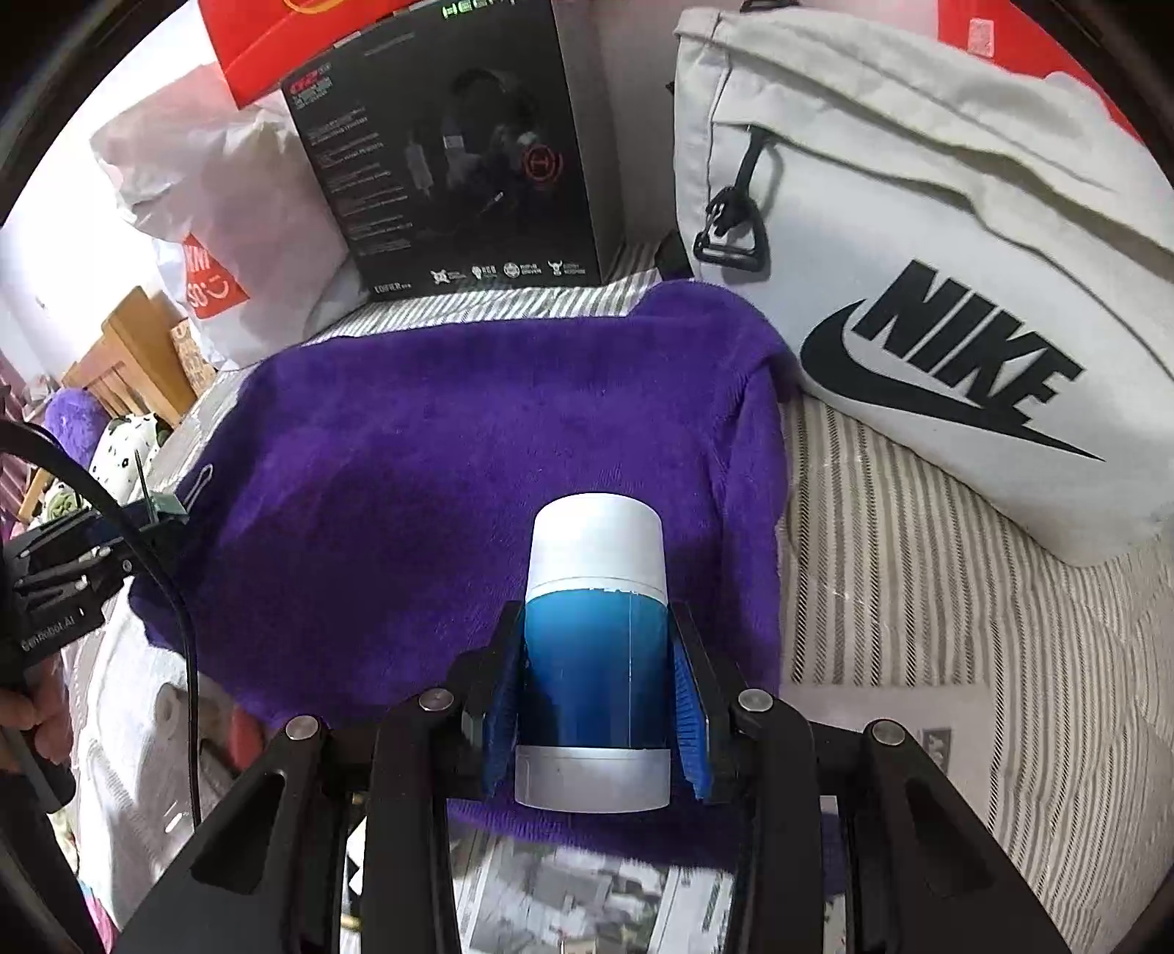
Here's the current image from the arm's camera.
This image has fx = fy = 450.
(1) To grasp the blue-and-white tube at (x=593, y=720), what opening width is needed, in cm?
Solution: 3.1
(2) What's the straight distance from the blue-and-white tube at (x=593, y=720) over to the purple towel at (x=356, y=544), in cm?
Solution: 16.0
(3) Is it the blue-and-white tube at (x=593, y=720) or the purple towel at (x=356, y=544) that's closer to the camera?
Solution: blue-and-white tube
